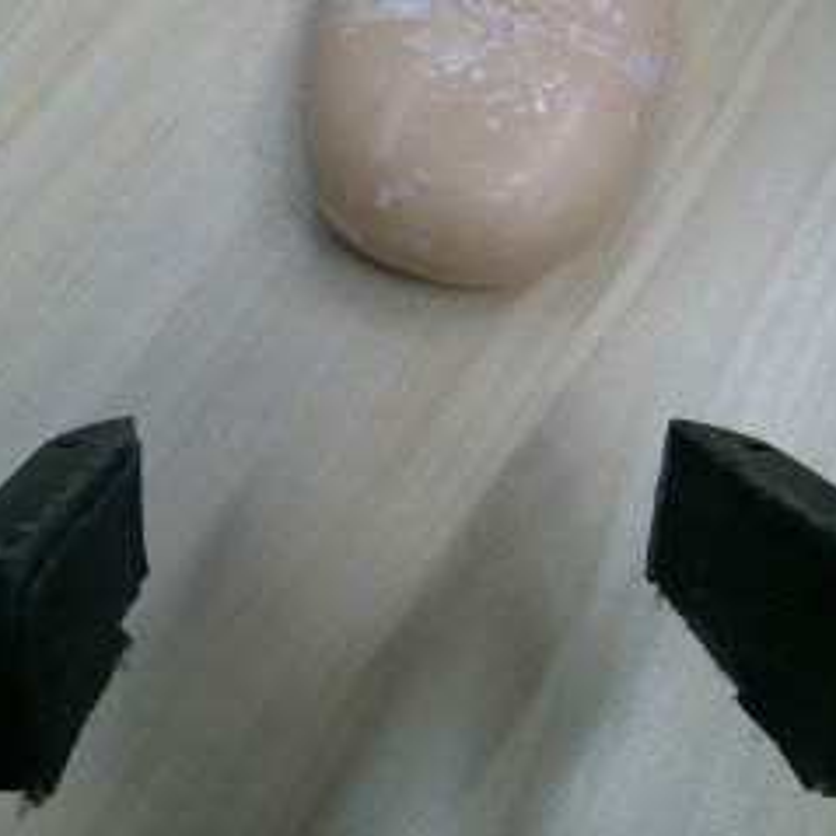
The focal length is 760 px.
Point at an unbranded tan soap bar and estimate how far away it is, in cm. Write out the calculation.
Pixel: (477, 96)
Edge pixels: (306, 143), (641, 143)
Apparent size = 641 - 306 = 335 px
Physical size ≈ 5.2 cm
Distance from the camera = focal length * physical size / apparent size = 760 * 5.2 / 335 = 11.8 cm
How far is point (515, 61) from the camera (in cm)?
11.1
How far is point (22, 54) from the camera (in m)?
0.14
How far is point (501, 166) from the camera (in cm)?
10.9
